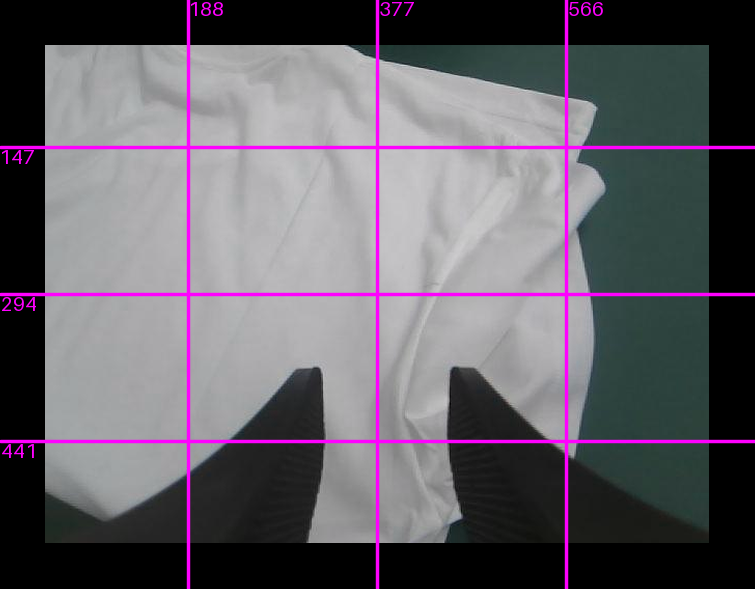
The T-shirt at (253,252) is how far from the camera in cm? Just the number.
33.0
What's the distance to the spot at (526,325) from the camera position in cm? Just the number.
28.6
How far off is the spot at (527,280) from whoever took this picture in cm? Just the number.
29.6
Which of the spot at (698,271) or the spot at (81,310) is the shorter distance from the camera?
spot at (698,271)
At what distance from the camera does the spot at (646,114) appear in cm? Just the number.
32.3
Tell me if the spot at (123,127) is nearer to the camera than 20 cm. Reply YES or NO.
NO
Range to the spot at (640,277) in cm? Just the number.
28.7
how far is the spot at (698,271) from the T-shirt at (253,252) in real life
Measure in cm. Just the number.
25.9
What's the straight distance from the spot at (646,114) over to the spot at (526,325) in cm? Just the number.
15.8
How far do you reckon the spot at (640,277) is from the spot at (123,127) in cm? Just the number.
36.9
